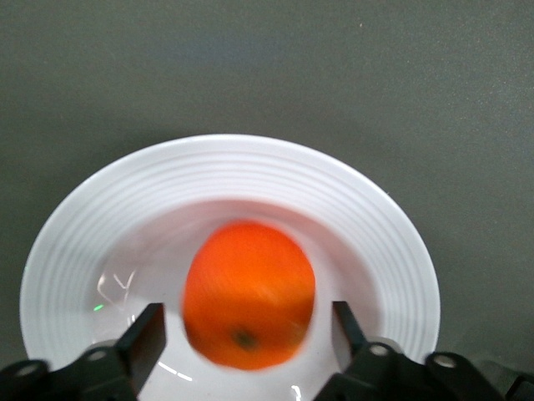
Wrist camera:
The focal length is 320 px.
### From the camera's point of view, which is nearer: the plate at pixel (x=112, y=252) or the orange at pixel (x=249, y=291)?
the orange

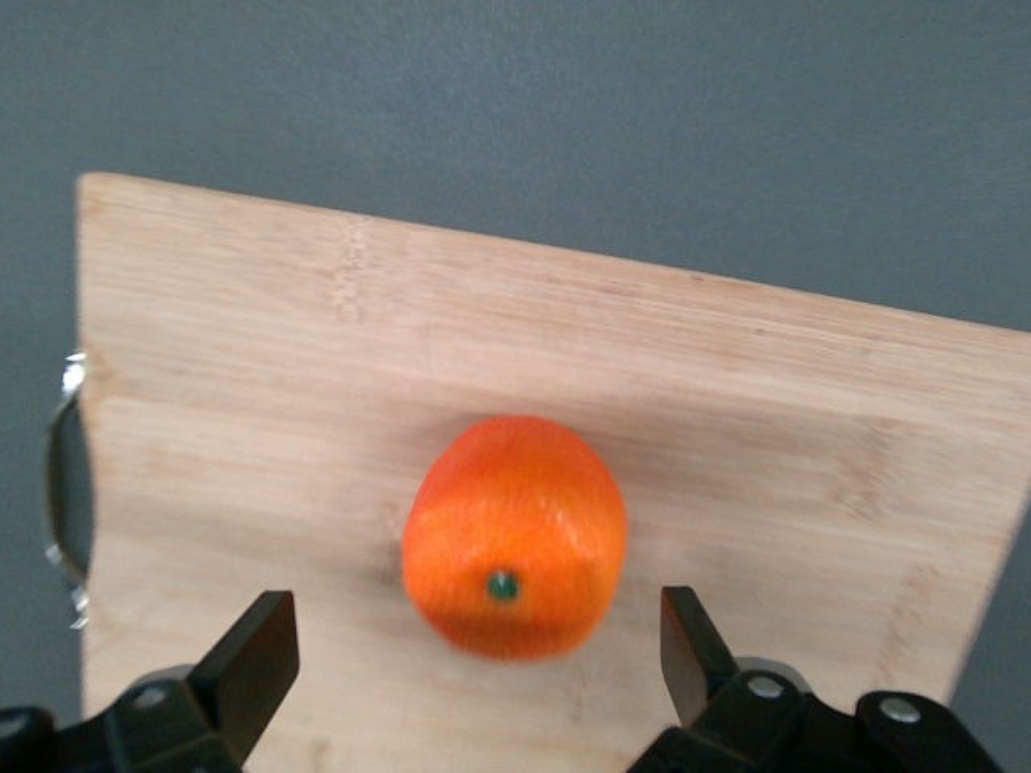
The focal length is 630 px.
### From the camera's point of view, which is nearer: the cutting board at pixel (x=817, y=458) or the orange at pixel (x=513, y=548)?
the orange

